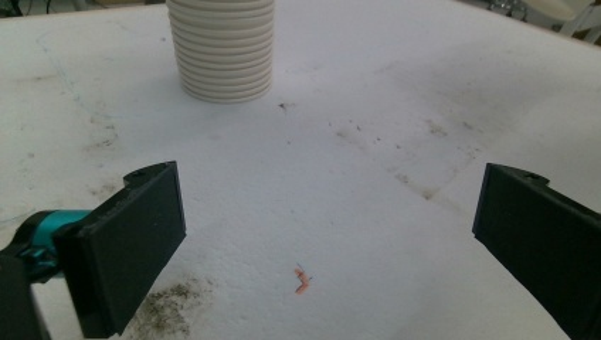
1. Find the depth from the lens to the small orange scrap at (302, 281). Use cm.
13.3 cm
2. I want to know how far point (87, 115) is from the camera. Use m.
0.201 m
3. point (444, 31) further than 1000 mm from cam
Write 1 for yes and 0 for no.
0
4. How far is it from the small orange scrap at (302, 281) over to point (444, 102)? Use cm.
21.3 cm
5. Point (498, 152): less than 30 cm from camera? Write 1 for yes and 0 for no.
1
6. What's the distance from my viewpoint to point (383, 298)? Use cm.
13.1 cm
